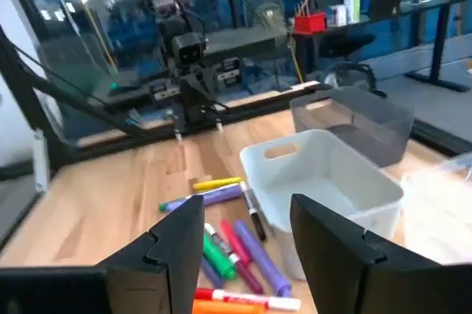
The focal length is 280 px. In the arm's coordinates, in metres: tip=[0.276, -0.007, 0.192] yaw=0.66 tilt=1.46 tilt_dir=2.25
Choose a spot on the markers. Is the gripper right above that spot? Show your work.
Markers: at (227, 249)
Where the gripper would land: below the image
Error right in the image ~ -0.047 m
Error up in the image ~ 0.171 m
Image right, in the arm's axes = (cos(yaw), sin(yaw)) = (cos(0.66), sin(0.66)) = (0.790, 0.613)
Image up, in the arm's axes = (-sin(yaw), cos(yaw)) = (-0.613, 0.790)
Move = error right * image right + error up * image up = -0.047 * (0.790, 0.613) + 0.171 * (-0.613, 0.790) = (-0.142, 0.106) m
Goal = tip + move = (0.276, -0.007) + (-0.142, 0.106) = (0.134, 0.099) m
Length of the move = sqrt((-0.142)**2 + 0.106**2) = 0.177 m
Lined up (within 0.02 m)? 0.177 >= 0.02, so no
